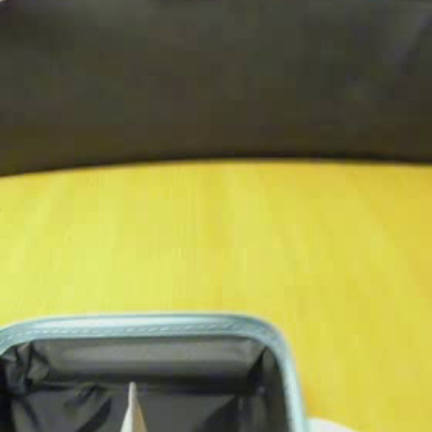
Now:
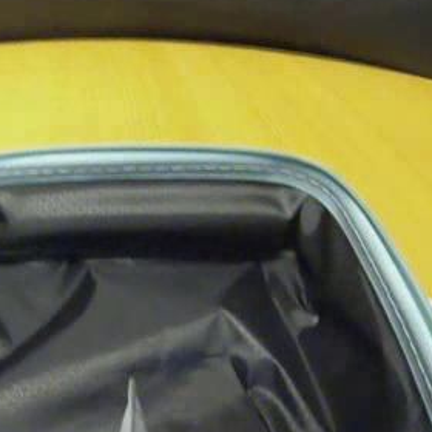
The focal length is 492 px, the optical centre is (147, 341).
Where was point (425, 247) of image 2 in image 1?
[411, 366]
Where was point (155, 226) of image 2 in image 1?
[150, 369]
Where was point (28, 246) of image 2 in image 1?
[68, 380]
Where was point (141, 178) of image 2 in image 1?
[139, 335]
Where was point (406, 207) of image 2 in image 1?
[406, 326]
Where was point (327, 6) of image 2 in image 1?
[372, 112]
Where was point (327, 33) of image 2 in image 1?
[376, 137]
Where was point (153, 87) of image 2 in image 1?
[204, 218]
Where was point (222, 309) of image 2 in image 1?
out of view
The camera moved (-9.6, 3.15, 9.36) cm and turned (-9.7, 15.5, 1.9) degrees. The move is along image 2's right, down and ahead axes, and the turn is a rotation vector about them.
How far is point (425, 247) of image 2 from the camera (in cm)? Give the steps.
Same point in image 1: (411, 366)
Lens distortion: too large to triangulate
Depth ~ 32.8 cm
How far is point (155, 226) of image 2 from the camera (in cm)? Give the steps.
Same point in image 1: (150, 369)
Lens distortion: too large to triangulate
Depth ~ 24.5 cm
